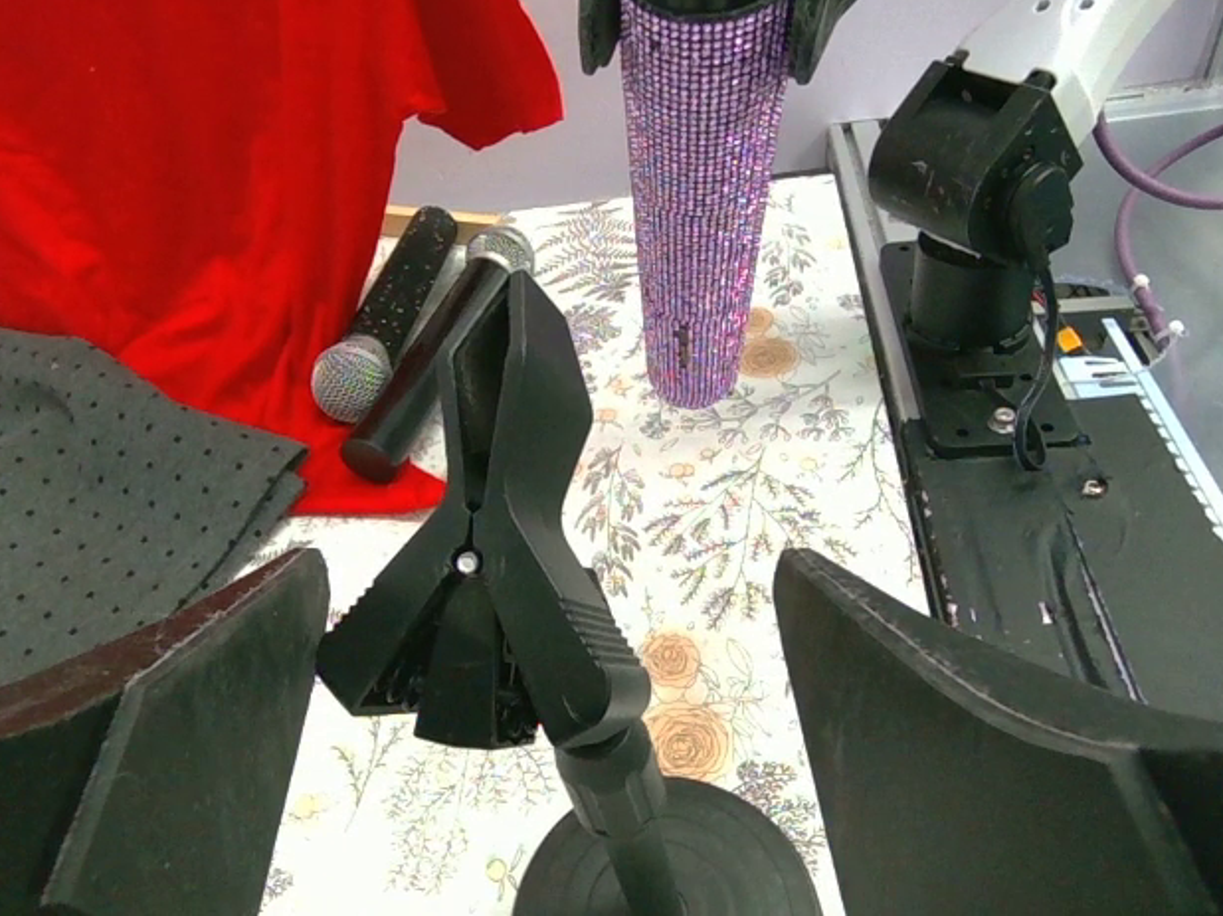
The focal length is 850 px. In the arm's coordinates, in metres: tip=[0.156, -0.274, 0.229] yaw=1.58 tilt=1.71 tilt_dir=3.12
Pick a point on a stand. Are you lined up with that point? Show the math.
Stand: at (479, 643)
Spot straight below the gripper: (555, 557)
Error right in the picture ≈ -0.010 m
Error up in the picture ≈ -0.019 m
Picture right, in the arm's axes = (cos(yaw), sin(yaw)) = (cos(1.58), sin(1.58)) = (-0.009, 1.000)
Picture up, in the arm's axes = (-sin(yaw), cos(yaw)) = (-1.000, -0.009)
Move = error right × picture right + error up × picture up = -0.010 × (-0.009, 1.000) + (-0.019) × (-1.000, -0.009) = (0.019, -0.010) m
New position = tip + move = (0.156, -0.274) + (0.019, -0.010) = (0.175, -0.284) m
Distance to move = √(0.019² + (-0.010)²) = 0.021 m
Lined up (within 0.02 m)? 0.021 ≥ 0.02, so no
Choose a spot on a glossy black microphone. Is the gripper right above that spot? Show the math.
Glossy black microphone: at (380, 442)
Spot straight below the gripper: (555, 557)
Error right in the picture ≈ -0.145 m
Error up in the picture ≈ 0.265 m
Picture right, in the arm's axes = (cos(yaw), sin(yaw)) = (cos(1.58), sin(1.58)) = (-0.009, 1.000)
Picture up, in the arm's axes = (-sin(yaw), cos(yaw)) = (-1.000, -0.009)
Move = error right × picture right + error up × picture up = -0.145 × (-0.009, 1.000) + 0.265 × (-1.000, -0.009) = (-0.264, -0.147) m
New position = tip + move = (0.156, -0.274) + (-0.264, -0.147) = (-0.108, -0.421) m
Distance to move = √((-0.264)² + (-0.147)²) = 0.302 m
Lined up (within 0.02 m)? 0.302 ≥ 0.02, so no
